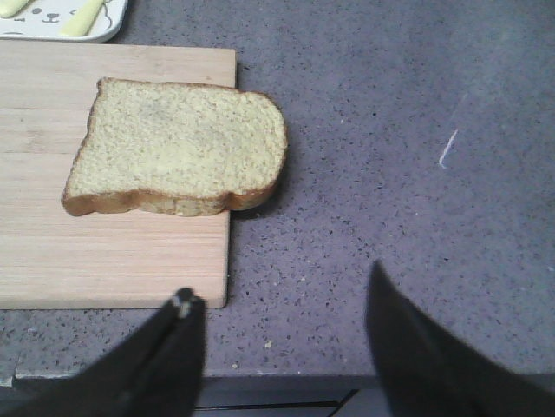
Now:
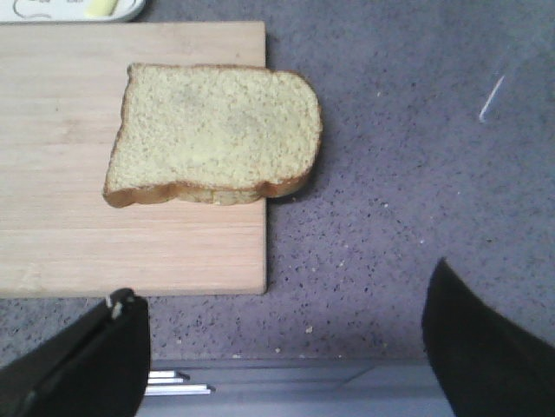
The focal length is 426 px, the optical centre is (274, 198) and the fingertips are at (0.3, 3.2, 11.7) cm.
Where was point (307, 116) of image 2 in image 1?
[273, 134]
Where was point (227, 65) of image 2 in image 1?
[197, 84]
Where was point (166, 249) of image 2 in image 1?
[123, 258]
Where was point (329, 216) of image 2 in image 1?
[292, 232]
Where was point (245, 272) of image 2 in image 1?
[205, 282]
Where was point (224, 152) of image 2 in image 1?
[189, 163]
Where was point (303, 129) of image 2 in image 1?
[268, 145]
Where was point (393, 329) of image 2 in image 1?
[353, 344]
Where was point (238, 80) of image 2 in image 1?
[207, 98]
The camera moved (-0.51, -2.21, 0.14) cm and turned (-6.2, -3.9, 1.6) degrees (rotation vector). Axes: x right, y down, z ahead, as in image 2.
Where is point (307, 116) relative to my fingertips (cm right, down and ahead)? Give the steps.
Match in image 1: (273, 134)
Lens distortion: small
Without the rotation = (273, 134) rotated by (6.2, 3.9, -1.6) degrees = (300, 85)
Shift in y = 85 - 116 = -31 px
Pixels from centre = 85 - 198 = -113 px
Depth = (focal length * move down - pixels from centre * move ahead) / shift = (426 * (-2.21) - (-113) * 0.14) / (-31) = (-941.46 - (-15.82)) / (-31) = -925.64 / (-31) = 29.9 cm
Right of the camera = (x - centre x) * depth / focal length = (307 - 274) * 29.9 / 426 = 2.3 cm
Down from the camera = (y - centre y) * depth / focal length = (116 - 198) * 29.9 / 426 = -5.8 cm
Offset = (right, down, depth) - fingertips = (2.3, -5.8, 29.9) - (0.3, 3.2, 11.7) = (2.0, -9.0, 18.2) cm
Between the fingers? no
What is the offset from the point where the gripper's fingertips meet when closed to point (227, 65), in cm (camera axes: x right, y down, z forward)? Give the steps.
Match in image 1: (197, 84)
Lens distortion: small
Without the rotation = (197, 84) rotated by (6.2, 3.9, -1.6) degrees = (221, 36)
Shift in y = 36 - 65 = -29 px
Pixels from centre = 36 - 198 = -162 px
Depth = (focal length * move down - pixels from centre * move ahead) / shift = (426 * (-2.21) - (-162) * 0.14) / (-29) = (-941.46 - (-22.68)) / (-29) = -918.78 / (-29) = 31.7 cm
Right of the camera = (x - centre x) * depth / focal length = (227 - 274) * 31.7 / 426 = -3.5 cm
Down from the camera = (y - centre y) * depth / focal length = (65 - 198) * 31.7 / 426 = -9.9 cm
Offset = (right, down, depth) - fingertips = (-3.5, -9.9, 31.7) - (0.3, 3.2, 11.7) = (-3.8, -13.1, 20.0) cm
Between the fingers? no
